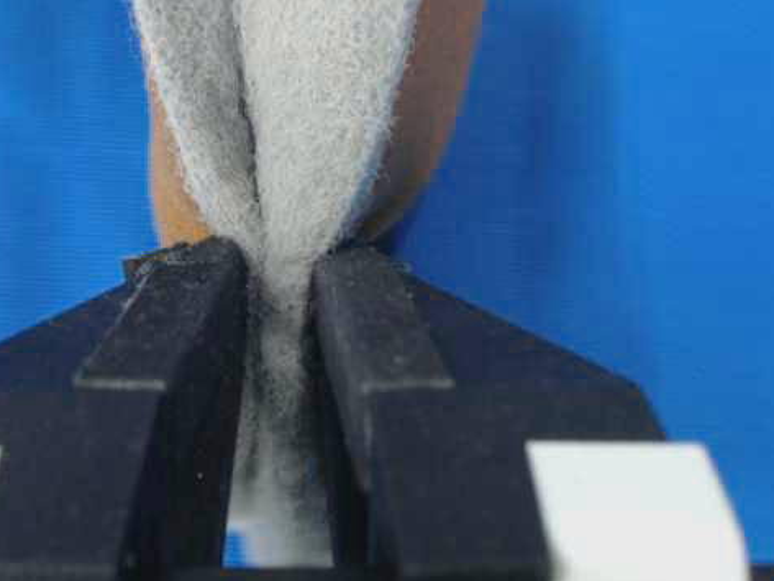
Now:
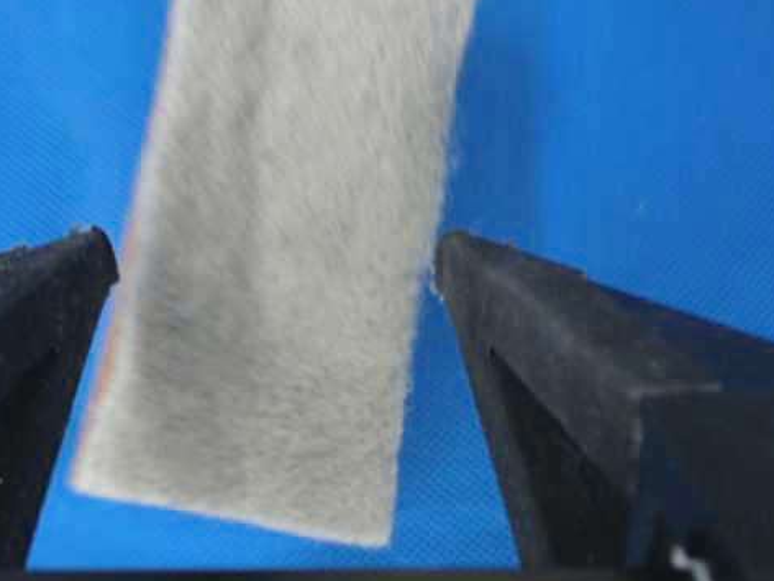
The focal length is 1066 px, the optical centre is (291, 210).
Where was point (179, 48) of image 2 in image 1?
moved
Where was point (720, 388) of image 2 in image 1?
on the gripper
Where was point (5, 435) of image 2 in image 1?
on the gripper
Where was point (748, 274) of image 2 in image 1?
out of view
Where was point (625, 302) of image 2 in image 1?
on the gripper
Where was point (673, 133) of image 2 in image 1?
out of view
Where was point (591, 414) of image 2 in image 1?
on the gripper
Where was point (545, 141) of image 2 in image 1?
out of view
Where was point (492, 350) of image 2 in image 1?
on the gripper
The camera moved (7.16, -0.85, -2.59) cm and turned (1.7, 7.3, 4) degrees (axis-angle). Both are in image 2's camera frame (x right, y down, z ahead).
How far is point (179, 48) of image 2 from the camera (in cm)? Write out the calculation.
Same point in image 1: it moved, so can't triangulate
Estimated depth ~ 19.4 cm
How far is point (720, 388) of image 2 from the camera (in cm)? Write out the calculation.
Same point in image 1: it moves with the camera, so can't triangulate
Estimated depth ~ 8.7 cm
